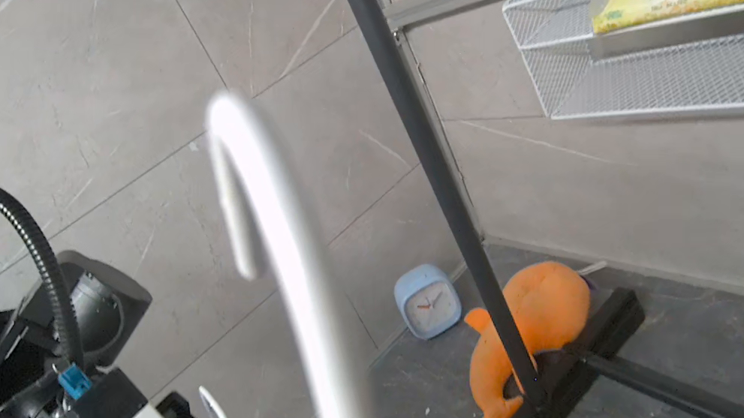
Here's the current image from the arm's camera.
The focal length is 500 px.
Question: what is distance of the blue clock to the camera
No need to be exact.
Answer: 782 mm from the camera.

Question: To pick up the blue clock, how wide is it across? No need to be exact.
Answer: 90 mm, roughly.

